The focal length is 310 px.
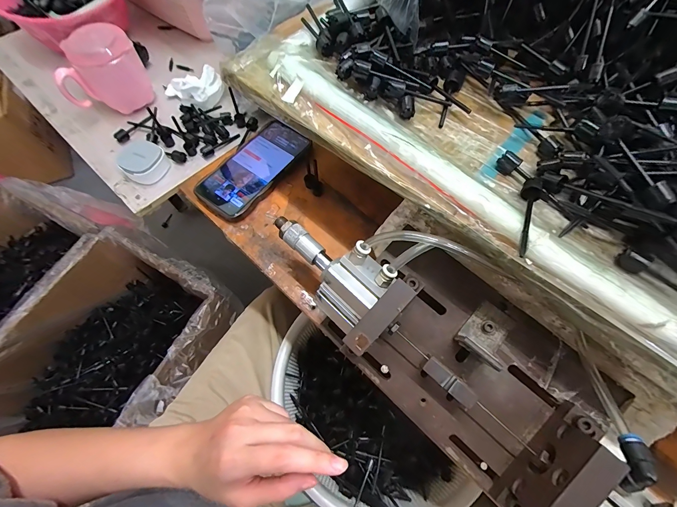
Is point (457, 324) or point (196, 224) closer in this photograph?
point (457, 324)

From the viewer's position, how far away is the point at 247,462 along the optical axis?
0.737 ft

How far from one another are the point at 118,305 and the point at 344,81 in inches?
31.83

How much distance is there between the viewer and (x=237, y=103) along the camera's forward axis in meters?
0.453

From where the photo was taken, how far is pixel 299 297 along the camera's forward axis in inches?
14.24

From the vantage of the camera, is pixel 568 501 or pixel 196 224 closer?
pixel 568 501

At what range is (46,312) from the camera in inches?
25.09

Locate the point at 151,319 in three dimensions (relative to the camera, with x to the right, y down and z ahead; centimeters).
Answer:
(-46.9, 16.6, 77.3)

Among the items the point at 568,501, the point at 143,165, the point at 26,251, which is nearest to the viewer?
the point at 568,501

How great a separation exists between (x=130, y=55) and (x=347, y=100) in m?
0.353

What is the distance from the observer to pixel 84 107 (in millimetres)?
444

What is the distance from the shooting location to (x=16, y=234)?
2.721 ft

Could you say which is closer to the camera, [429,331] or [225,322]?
[429,331]

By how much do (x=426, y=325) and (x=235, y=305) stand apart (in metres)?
0.482

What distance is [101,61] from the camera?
1.276ft

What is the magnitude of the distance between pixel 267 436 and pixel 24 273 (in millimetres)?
842

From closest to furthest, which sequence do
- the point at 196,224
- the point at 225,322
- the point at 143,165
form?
1. the point at 143,165
2. the point at 225,322
3. the point at 196,224

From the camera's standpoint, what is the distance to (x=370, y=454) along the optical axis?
0.454m

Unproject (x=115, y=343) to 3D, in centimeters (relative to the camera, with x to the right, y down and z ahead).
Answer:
(-49.7, 20.0, 68.8)

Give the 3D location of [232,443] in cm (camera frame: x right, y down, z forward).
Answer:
(-8.0, 14.3, 23.2)

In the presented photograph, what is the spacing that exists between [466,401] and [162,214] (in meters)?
1.230

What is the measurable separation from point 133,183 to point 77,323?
50.4 centimetres

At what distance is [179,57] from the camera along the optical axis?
0.520 metres
